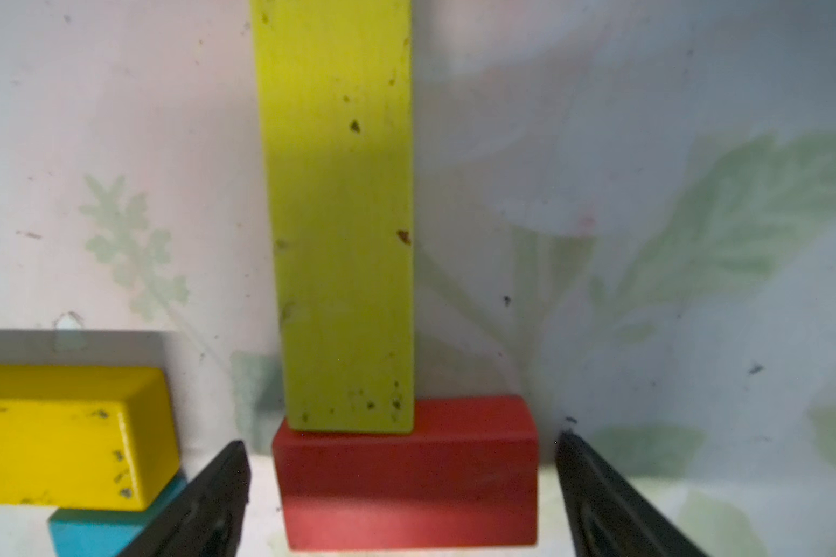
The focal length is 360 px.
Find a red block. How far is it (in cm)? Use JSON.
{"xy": [433, 488], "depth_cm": 8.3}
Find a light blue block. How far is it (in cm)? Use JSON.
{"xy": [88, 533], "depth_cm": 9.3}
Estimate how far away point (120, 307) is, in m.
0.094
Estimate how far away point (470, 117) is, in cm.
7.9
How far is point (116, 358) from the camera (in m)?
0.097
